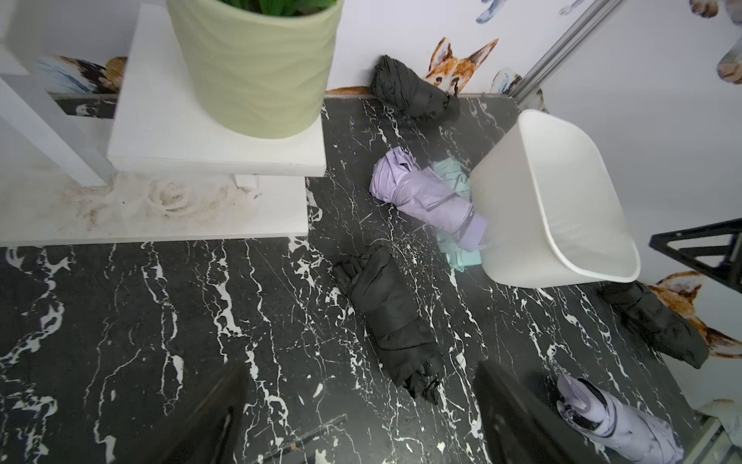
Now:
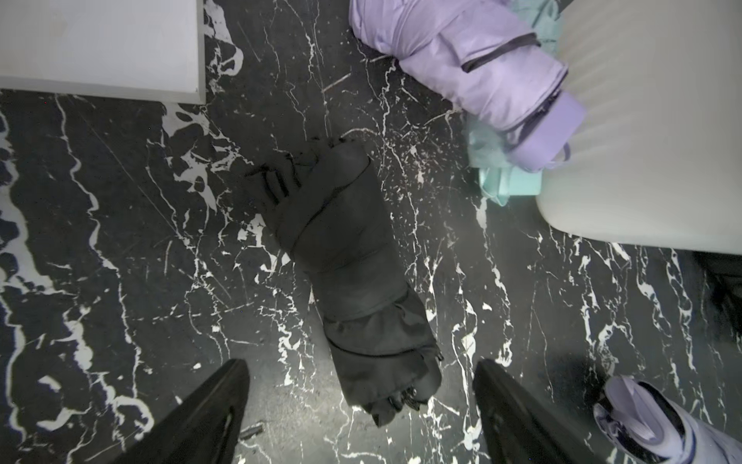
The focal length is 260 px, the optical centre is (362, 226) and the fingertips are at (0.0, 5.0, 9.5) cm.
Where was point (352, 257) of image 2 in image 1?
[390, 299]
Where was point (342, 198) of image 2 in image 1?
[384, 271]
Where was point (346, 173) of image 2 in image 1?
[383, 260]
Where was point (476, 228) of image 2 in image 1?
[451, 287]
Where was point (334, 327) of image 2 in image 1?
[385, 339]
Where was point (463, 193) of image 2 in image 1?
[440, 267]
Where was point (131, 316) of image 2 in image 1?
[276, 347]
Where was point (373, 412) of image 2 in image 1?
[411, 385]
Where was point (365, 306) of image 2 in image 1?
[399, 323]
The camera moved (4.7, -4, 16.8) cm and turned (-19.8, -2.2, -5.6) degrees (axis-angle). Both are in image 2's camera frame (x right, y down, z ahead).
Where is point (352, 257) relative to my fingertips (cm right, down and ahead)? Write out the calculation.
Match in image 1: (390, 299)
Lens distortion: small, but non-square pixels can throw off triangulation
Estimated depth ~ 14.4 cm
Right of the camera = (x - centre x) * depth / focal length = (352 - 362) * 14.4 / 260 = -0.6 cm
Down from the camera = (y - centre y) * depth / focal length = (257 - 226) * 14.4 / 260 = 1.7 cm
Offset = (right, down, depth) - fingertips = (-0.6, 1.7, 14.4) - (0.0, 5.0, 9.5) = (-0.6, -3.3, 4.9) cm
Would the fingertips close on that exact spot? no
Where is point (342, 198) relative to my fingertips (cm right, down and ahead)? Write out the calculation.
Match in image 1: (384, 271)
Lens distortion: small
With the camera's turn undone = (384, 271) rotated by (19.8, 2.2, 5.6) degrees = (394, 183)
Disparity in x = 394 - 342 = 52 px
Pixels from centre = 394 - 362 = 32 px
Depth = (focal length * move right - pixels from centre * move ahead) / disparity = (260 * 4.7 - 32 * 16.8) / 52 = (1222 - 537.6) / 52 = 684.4 / 52 = 13.2 cm
Right of the camera = (x - centre x) * depth / focal length = (342 - 362) * 13.2 / 260 = -1.0 cm
Down from the camera = (y - centre y) * depth / focal length = (198 - 226) * 13.2 / 260 = -1.4 cm
Offset = (right, down, depth) - fingertips = (-1.0, -1.4, 13.2) - (0.0, 5.0, 9.5) = (-1.0, -6.4, 3.7) cm
Would the fingertips close on that exact spot? no
